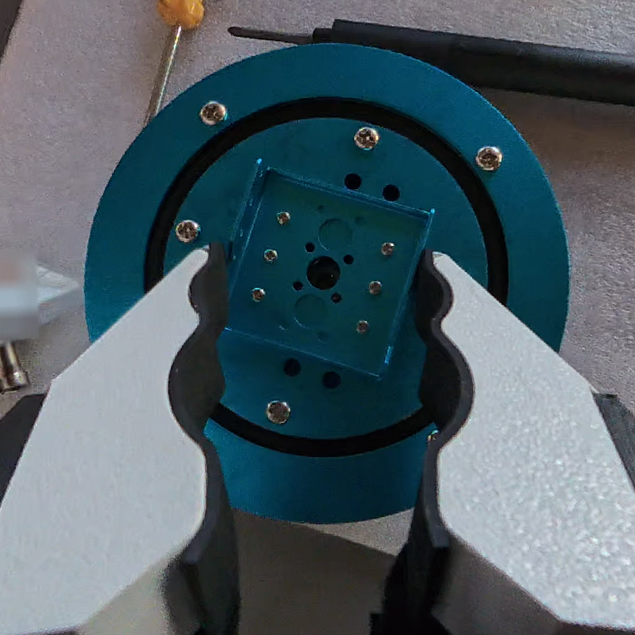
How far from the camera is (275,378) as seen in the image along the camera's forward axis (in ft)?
0.505

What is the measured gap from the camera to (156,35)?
0.249 metres

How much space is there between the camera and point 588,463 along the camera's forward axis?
0.081 meters

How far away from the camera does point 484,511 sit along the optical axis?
7.5 centimetres

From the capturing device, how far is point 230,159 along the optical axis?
163 millimetres

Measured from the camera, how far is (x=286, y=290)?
0.156 m
